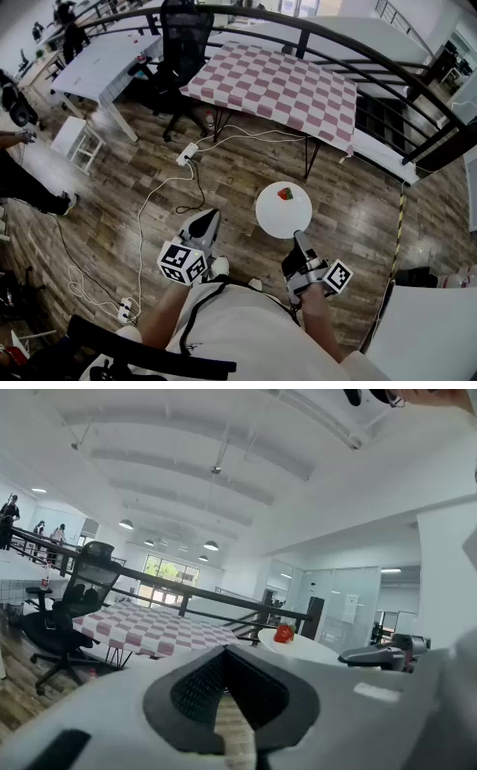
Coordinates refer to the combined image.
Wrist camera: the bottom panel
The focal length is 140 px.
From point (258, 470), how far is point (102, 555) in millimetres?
3549

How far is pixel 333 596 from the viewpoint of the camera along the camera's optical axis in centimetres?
389.0

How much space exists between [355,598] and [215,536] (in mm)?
5896

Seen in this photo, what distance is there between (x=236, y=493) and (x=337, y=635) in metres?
4.864

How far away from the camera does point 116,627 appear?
636mm

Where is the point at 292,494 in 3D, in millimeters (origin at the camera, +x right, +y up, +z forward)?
(1389, 2086, 3263)

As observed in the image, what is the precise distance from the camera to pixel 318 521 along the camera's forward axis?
7.785 feet

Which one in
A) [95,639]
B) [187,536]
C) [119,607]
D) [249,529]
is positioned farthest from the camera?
[187,536]

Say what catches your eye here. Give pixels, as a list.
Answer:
- plate [318,648]

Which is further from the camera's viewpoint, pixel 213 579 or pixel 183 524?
pixel 213 579

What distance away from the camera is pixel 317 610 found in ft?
6.717

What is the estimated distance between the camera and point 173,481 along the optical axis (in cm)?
373.8

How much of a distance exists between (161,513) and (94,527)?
11.323 ft

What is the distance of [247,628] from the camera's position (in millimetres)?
3358

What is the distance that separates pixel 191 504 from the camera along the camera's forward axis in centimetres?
469.4

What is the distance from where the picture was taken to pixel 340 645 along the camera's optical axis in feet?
10.607

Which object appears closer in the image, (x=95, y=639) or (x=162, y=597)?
(x=95, y=639)

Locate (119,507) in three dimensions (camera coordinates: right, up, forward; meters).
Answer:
(-5.247, 3.270, 4.794)
